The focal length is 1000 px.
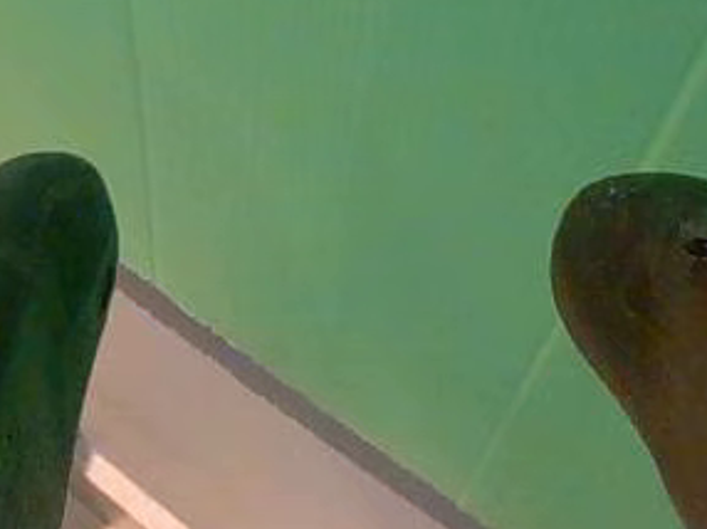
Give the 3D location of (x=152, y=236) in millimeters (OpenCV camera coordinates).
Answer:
(-64, -9, 306)

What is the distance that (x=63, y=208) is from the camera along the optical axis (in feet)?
0.284

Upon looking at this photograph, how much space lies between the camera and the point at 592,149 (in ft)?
0.570

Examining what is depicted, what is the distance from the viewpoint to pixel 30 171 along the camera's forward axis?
9.0 centimetres

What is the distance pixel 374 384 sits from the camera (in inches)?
10.98

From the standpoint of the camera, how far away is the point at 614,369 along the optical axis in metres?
0.098

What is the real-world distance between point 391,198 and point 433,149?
0.022m

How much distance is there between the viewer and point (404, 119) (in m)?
0.197

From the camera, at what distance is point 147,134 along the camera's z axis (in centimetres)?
26.5

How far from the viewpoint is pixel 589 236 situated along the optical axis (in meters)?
0.102

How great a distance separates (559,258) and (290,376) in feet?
0.697

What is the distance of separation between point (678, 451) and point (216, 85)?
165 mm

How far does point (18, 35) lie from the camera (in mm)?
273

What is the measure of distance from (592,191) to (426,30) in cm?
8.0

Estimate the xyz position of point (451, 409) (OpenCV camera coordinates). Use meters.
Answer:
(0.023, 0.036, 0.260)

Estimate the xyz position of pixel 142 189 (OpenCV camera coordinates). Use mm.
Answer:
(-64, -22, 289)

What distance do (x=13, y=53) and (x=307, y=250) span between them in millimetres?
111

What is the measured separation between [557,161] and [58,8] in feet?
0.466

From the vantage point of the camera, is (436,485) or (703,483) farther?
(436,485)
